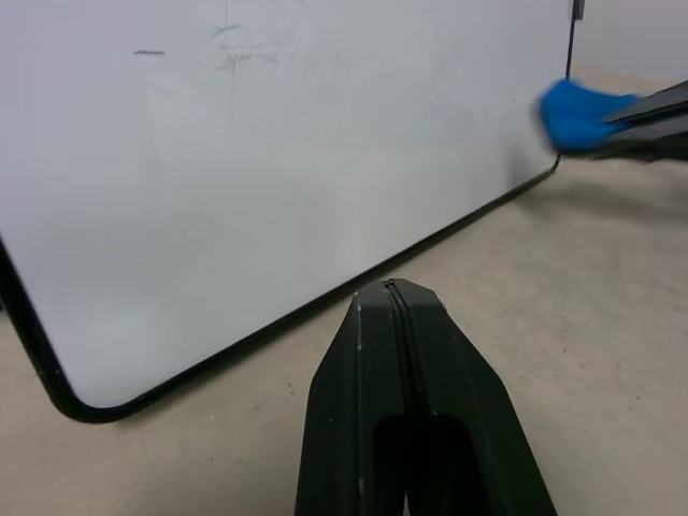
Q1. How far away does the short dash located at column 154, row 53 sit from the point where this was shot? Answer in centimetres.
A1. 10.8 cm

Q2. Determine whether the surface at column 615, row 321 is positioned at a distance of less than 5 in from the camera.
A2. no

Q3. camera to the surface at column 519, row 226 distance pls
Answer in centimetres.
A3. 24.1 cm

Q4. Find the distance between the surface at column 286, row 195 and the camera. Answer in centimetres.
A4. 14.6 cm

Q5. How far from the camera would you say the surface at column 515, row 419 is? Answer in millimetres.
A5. 58 mm

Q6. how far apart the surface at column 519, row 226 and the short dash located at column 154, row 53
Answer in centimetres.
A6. 20.3 cm

